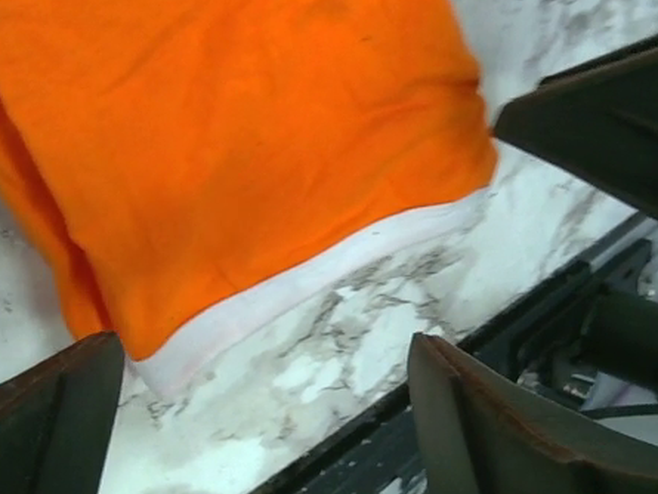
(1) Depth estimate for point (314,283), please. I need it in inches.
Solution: approximately 8.8 inches
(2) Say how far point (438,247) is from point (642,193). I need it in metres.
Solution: approximately 0.122 metres
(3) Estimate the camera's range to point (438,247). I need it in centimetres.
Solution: approximately 31.0 centimetres
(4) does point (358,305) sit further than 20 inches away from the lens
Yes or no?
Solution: no
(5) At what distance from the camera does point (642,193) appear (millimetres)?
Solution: approximately 199 millimetres
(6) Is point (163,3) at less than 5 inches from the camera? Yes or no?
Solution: no
